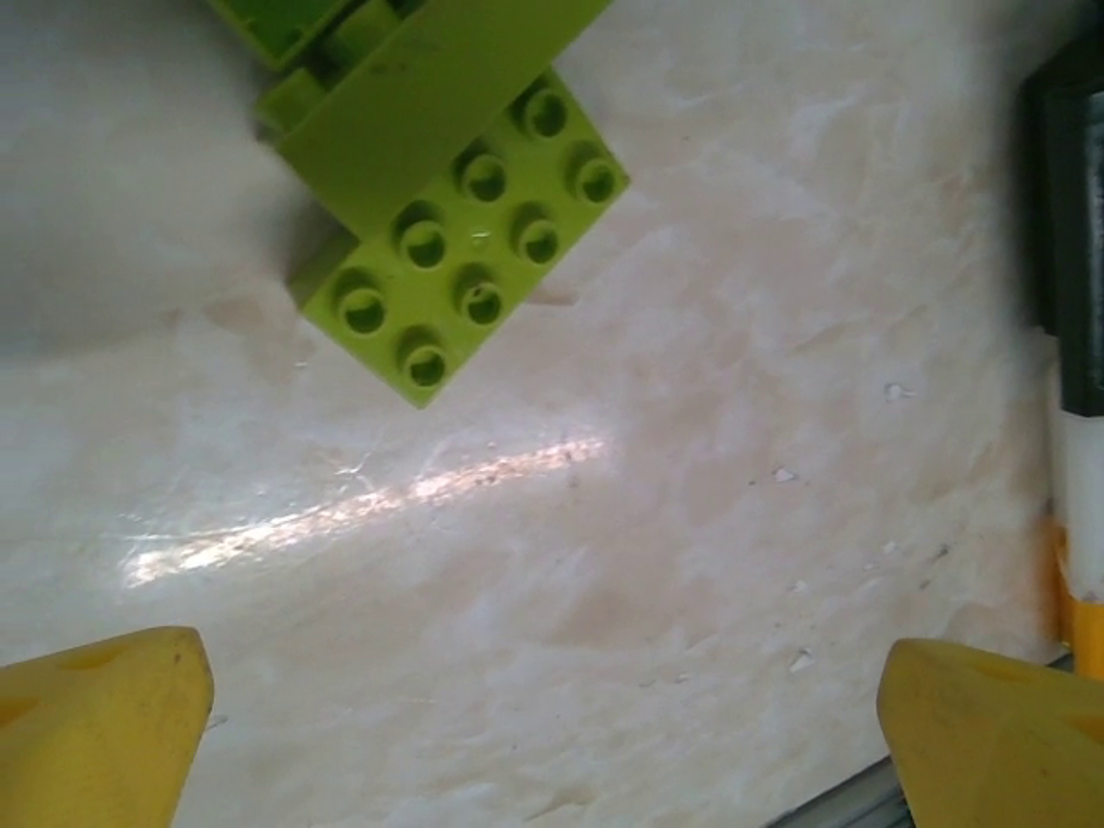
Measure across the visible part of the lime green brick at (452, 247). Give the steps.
True size ≈ 6.2 cm
Edge pixels: (349, 351), (585, 115)
Apparent size = √((585 − 349)² + (351 − 115)²) = 334 px
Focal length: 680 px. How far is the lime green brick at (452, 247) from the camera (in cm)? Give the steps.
Distance from the camera = focal length × true size ÷ apparent size = 680 × 6.2 ÷ 334 = 12.6 cm
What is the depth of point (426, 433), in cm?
16.0
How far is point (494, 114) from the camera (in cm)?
10.8
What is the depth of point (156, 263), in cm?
12.3
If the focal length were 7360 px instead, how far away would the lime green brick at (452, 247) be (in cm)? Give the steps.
Distance from the camera = focal length × true size ÷ apparent size = 7360 × 6.2 ÷ 334 = 136.6 cm
